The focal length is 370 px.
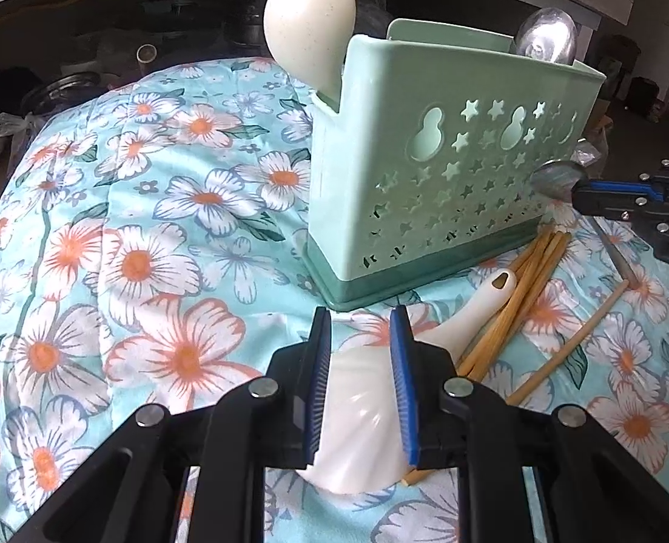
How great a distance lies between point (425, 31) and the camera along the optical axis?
0.172 metres

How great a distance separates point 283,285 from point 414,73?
0.132 metres

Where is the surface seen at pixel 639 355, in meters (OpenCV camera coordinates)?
(0.209, 0.067, 0.191)

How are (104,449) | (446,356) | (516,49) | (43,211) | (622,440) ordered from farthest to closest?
(43,211) → (516,49) → (622,440) → (446,356) → (104,449)

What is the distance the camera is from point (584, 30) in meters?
0.528

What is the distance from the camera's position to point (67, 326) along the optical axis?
153mm

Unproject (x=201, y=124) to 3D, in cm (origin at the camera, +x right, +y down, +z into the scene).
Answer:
(-12.3, -12.9, 30.2)

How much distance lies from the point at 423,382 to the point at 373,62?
0.336 ft

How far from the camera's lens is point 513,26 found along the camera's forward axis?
558 mm

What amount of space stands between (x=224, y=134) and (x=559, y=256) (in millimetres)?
297

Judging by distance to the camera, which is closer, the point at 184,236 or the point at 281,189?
the point at 184,236

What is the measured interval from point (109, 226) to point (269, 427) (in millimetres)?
188

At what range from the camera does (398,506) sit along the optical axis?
0.427ft

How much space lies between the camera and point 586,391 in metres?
0.175

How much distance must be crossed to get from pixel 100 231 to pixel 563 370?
293 millimetres

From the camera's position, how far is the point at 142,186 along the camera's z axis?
23.5 cm

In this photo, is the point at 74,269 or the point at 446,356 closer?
the point at 446,356

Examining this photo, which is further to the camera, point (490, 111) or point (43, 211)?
point (43, 211)

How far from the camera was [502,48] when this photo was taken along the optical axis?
19.6 centimetres

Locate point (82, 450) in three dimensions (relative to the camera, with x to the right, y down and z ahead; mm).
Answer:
(-113, 83, 124)

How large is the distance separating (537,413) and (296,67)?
0.163 metres

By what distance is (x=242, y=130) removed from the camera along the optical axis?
306mm

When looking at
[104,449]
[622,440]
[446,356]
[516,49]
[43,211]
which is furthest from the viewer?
[43,211]
